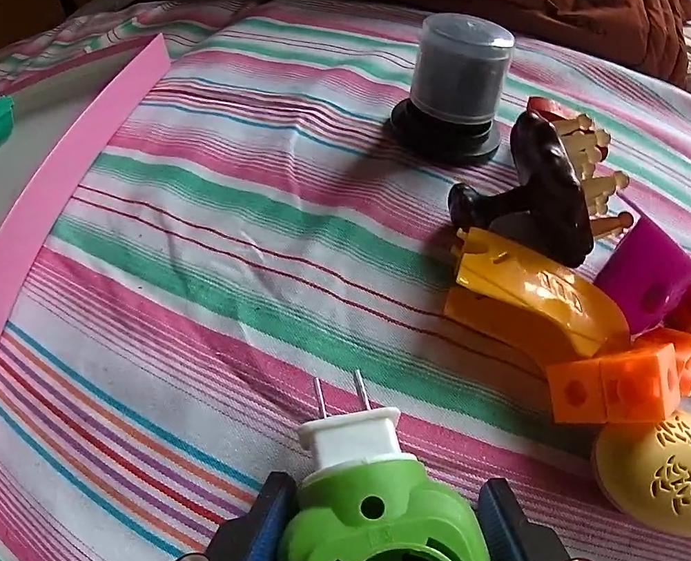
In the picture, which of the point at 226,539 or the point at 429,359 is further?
the point at 429,359

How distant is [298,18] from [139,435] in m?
0.32

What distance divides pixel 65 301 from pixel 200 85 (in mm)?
159

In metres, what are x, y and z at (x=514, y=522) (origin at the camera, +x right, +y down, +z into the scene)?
(0.037, 0.052, 0.077)

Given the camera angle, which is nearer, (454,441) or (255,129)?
(454,441)

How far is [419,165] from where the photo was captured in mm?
192

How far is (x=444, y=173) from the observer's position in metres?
0.19

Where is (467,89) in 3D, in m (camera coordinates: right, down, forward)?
(0.051, -0.088, 0.171)

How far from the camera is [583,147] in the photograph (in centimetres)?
13.0

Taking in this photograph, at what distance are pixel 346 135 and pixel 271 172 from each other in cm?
4.5

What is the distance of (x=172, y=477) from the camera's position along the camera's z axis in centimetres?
11.2

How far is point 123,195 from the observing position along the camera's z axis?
7.28 inches

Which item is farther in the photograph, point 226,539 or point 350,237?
point 350,237

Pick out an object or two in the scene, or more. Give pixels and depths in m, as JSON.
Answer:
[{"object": "dark brown pegged massager", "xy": [549, 181], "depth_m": 0.127}, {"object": "tan patterned egg", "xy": [680, 478], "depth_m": 0.085}, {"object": "purple block", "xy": [652, 278], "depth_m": 0.119}]

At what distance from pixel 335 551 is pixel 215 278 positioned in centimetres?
11.0

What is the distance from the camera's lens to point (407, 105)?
0.648 ft

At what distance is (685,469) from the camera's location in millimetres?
86

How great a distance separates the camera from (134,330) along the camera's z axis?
0.14 m
